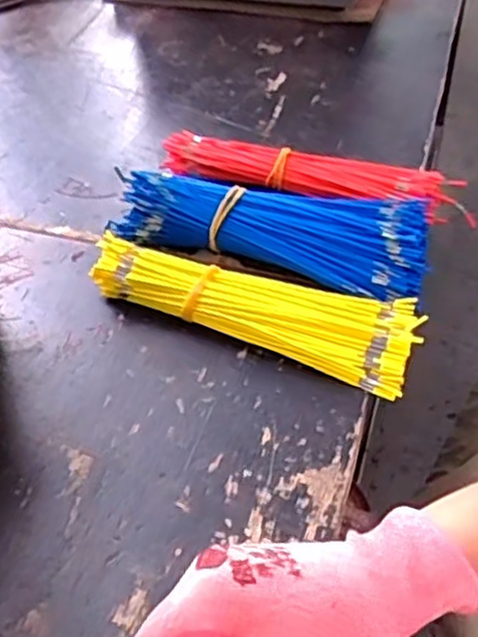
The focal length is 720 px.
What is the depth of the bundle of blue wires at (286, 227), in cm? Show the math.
Endpoints: (107, 225), (427, 262)
Physical size ~ 25.5 cm
Apparent size = sqrt((427 - 107)**2 + (262 - 225)**2) = 322 px
Distance = focal length * physical size / apparent size = 720 * 25.5 / 322 = 57.0 cm
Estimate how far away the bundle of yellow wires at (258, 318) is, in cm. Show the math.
Endpoints: (97, 242), (411, 355)
Physical size ~ 24.2 cm
Apparent size = sqrt((411 - 97)**2 + (355 - 242)**2) = 334 px
Distance = focal length * physical size / apparent size = 720 * 24.2 / 334 = 52.2 cm
